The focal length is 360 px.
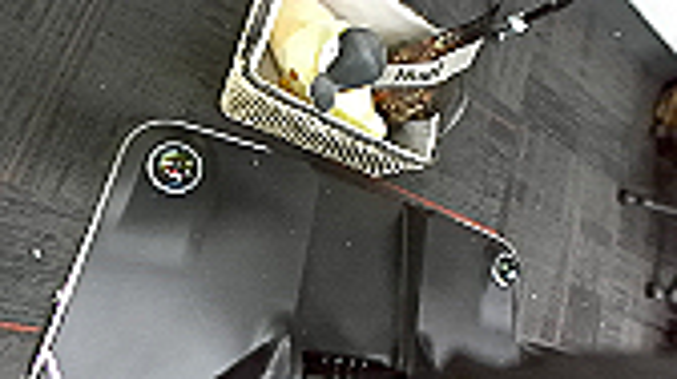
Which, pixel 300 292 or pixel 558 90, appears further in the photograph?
pixel 558 90

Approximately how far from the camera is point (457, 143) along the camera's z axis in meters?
0.981

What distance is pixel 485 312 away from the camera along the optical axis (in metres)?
0.597

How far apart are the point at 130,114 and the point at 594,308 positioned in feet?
4.963

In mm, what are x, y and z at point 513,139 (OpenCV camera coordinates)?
(545, -183, 1091)

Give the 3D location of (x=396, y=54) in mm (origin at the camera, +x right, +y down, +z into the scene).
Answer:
(130, -299, 744)

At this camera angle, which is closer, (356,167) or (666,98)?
(356,167)

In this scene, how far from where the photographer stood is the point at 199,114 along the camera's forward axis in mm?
670

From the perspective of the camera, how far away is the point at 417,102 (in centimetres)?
63.1

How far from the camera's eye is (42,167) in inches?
21.90

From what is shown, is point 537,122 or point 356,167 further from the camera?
point 537,122

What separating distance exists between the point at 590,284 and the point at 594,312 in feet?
0.334

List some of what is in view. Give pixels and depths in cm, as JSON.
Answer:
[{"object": "floor", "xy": [90, 82], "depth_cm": 59.0}]

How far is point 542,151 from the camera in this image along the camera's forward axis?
1.153m

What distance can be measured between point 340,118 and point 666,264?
1.715 m

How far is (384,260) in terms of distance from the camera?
0.559 metres

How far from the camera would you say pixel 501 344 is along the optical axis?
60.3 cm

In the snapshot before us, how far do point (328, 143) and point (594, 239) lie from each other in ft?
3.696
